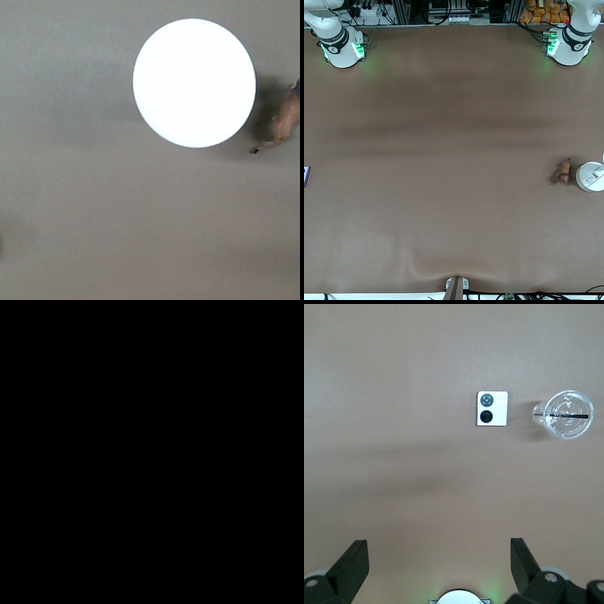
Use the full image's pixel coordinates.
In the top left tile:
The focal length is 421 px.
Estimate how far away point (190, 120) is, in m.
0.391
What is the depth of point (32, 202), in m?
0.656
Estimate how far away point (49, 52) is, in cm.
60.3
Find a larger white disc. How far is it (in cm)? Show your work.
Location: (193, 82)
Edge pixels: (194, 19), (194, 147)
Apparent span = 147 - 19 = 128 px
Actual span ≈ 11.6 cm
Distance from the camera = focal length × actual span / apparent span = 421 × 11.6 / 128 = 38.2 cm
